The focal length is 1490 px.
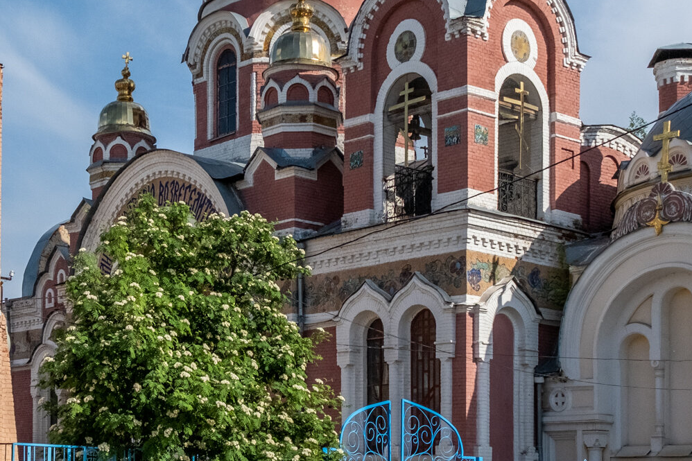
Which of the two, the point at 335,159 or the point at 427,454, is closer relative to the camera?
the point at 427,454

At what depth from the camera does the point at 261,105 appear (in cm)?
2777

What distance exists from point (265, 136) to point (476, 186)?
5.30 m

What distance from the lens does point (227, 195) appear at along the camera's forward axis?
25.5 meters

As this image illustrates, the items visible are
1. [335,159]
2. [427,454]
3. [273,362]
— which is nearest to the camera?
[273,362]

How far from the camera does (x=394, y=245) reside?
22713 mm

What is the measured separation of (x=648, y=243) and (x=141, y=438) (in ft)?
33.4

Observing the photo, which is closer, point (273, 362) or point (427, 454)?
point (273, 362)

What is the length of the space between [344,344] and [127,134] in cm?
1053

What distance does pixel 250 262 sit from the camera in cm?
1551

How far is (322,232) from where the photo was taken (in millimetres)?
24042

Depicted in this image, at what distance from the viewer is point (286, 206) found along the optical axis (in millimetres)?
24571

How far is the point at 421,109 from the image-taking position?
2444 cm

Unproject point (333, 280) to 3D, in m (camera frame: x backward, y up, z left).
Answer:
(-23.66, -0.79, 0.20)

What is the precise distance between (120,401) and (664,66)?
1842 cm

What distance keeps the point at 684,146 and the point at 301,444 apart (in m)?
10.1

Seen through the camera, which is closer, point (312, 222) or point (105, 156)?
point (312, 222)

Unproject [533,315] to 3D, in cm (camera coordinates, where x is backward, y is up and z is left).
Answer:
(-2243, -127, -277)

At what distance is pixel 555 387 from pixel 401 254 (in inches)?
117

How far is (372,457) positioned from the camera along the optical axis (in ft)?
71.5

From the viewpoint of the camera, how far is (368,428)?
21.1 m

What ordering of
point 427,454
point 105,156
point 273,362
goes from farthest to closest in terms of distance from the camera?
point 105,156 > point 427,454 > point 273,362

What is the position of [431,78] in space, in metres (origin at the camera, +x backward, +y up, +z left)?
(-23.24, 2.35, -1.32)
